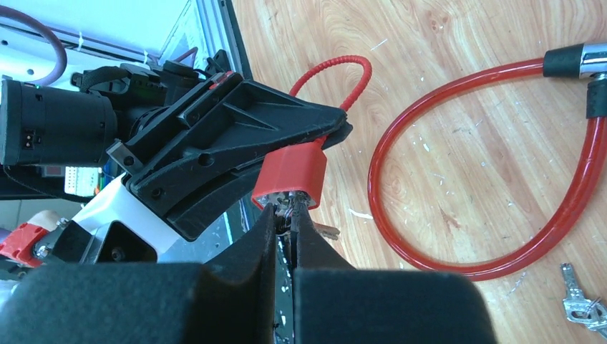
- Please tell me the depth of the spot at (501, 246) as seen from the camera. Round it. Tell me briefly.
- Roughly 26 cm from the viewpoint.
- what is distance of the spot at (543, 142) to the camera
Round it. Tell me briefly.
- Somewhere near 24 cm.
- Straight-line distance, the spot at (292, 176) to the spot at (309, 185)? Round it. Tell me briefly.
- Best guess: 1 cm.
- Which is closer: the spot at (570, 135), the spot at (292, 176)? Tell me briefly.
- Going with the spot at (292, 176).
- In this picture, how far from the camera is the spot at (580, 202)? Round it. Answer in a sentence.
- The depth is 22 cm.
